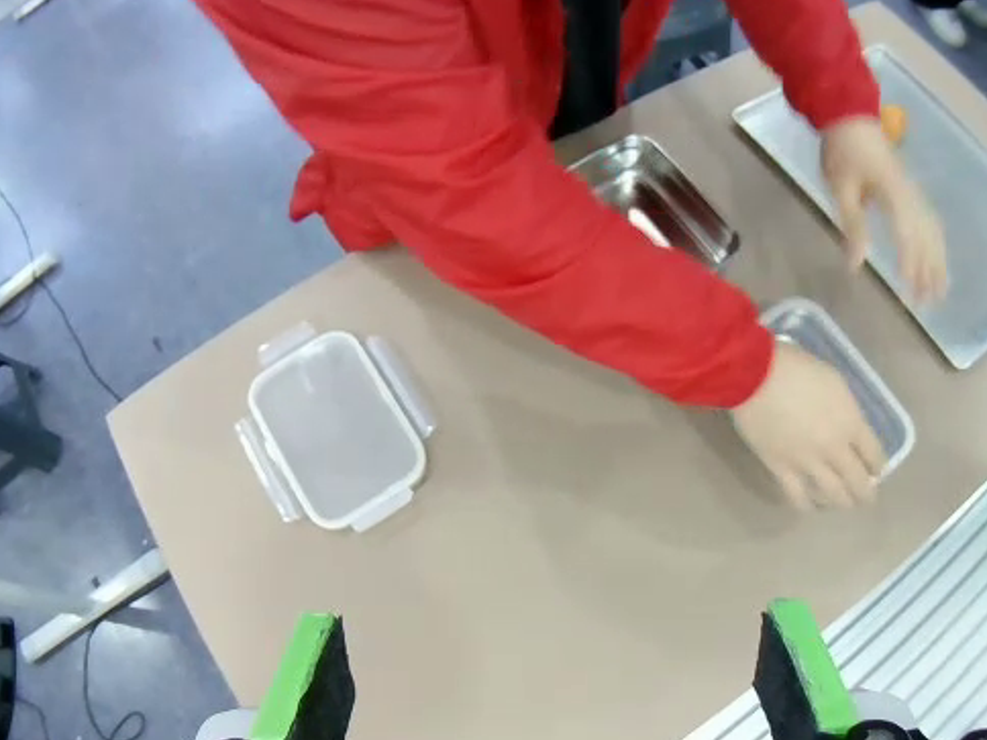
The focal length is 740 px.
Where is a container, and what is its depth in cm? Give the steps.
Position in the image: (629, 174)
Opposite edges: (604, 147), (721, 264)
Size in the image = sqrt((721 - 604)**2 + (264 - 147)**2) = 165 px
Physical size ~ 17.8 cm
Depth = focal length * physical size / size in the image = 740 * 17.8 / 165 = 79.8 cm
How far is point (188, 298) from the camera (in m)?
1.750
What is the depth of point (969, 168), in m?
0.827
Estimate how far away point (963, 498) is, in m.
0.691
